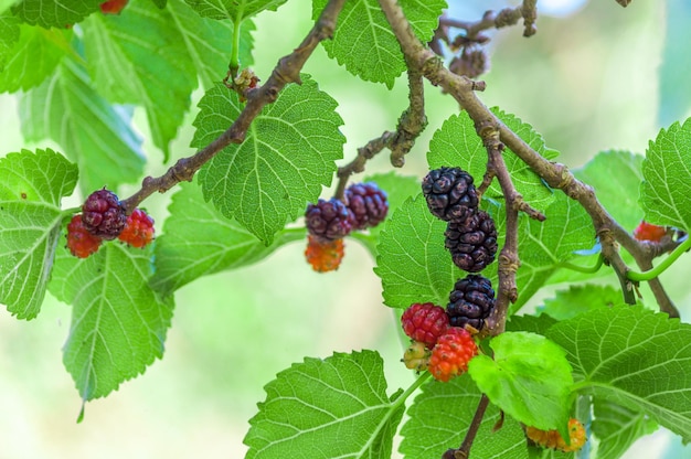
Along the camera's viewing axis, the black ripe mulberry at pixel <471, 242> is 35.4 cm out.
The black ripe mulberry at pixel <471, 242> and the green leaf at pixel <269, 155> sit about 7.1 cm from each other.
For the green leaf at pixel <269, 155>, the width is 4.6 cm.
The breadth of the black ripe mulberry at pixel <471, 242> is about 1.4 cm.
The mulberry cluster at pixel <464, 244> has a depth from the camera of 35.5 cm.
